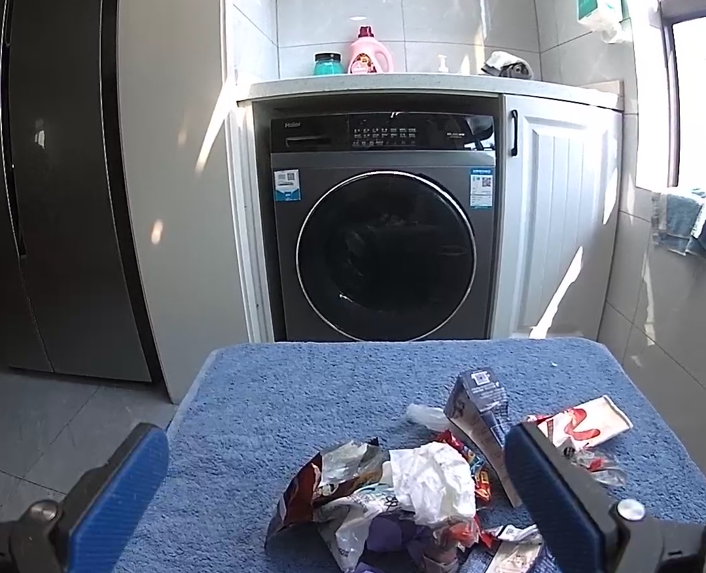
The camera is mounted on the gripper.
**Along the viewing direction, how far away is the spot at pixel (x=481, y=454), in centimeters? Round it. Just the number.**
33

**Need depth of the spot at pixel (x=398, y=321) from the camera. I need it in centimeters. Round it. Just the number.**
112

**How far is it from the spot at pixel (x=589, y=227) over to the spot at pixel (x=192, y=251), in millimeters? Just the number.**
1139

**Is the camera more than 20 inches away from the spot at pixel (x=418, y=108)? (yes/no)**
Yes

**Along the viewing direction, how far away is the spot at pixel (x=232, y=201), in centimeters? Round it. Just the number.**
97

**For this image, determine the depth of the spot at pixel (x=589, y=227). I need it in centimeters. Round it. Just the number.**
105

